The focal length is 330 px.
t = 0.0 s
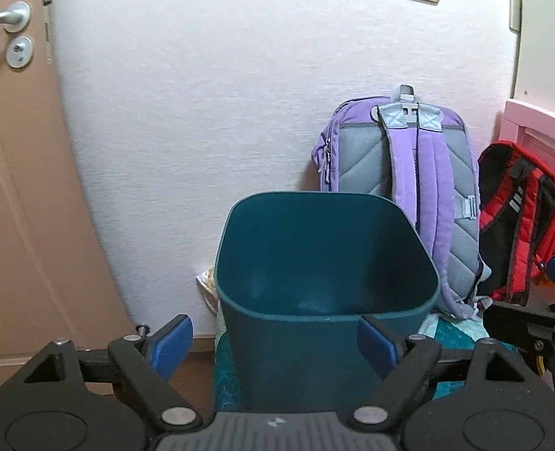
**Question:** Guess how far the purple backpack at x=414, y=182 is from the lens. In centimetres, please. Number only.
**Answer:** 53.7

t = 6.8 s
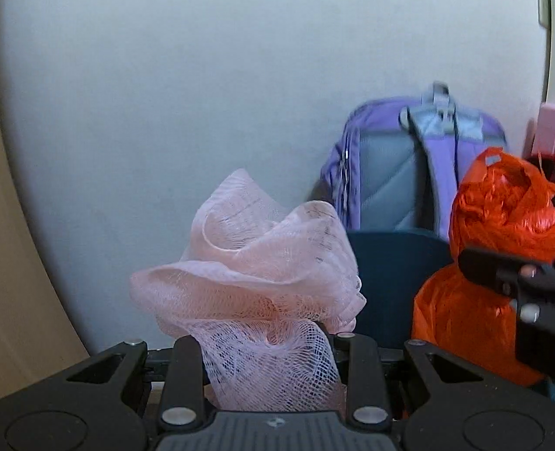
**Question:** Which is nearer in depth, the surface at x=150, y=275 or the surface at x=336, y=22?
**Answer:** surface at x=150, y=275

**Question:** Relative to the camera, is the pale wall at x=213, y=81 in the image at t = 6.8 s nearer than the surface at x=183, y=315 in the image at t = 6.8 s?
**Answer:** No

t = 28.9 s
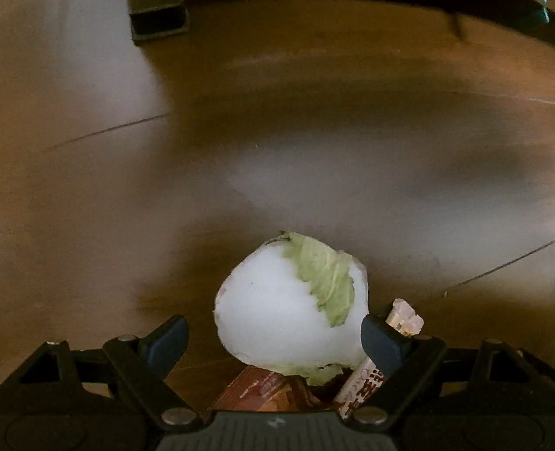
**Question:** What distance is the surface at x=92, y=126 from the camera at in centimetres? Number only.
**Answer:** 15.8

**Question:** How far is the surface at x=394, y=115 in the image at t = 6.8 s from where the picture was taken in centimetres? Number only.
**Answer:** 41.3

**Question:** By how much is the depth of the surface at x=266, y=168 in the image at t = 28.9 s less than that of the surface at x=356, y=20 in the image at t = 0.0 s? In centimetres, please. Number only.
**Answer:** 35.0

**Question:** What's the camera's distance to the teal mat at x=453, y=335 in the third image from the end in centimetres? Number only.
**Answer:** 56.2

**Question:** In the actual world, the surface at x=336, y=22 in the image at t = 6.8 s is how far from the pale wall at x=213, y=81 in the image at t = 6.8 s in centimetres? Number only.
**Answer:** 20.2

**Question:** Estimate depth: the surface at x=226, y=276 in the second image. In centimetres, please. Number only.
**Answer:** 10.2

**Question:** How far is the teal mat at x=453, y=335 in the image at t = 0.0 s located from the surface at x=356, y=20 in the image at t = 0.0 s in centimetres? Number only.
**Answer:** 64.4

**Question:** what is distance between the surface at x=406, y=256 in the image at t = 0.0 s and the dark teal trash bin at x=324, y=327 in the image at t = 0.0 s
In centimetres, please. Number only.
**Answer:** 17.4

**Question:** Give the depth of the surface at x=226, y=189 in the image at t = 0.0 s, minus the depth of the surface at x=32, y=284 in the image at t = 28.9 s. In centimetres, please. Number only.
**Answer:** 55.3

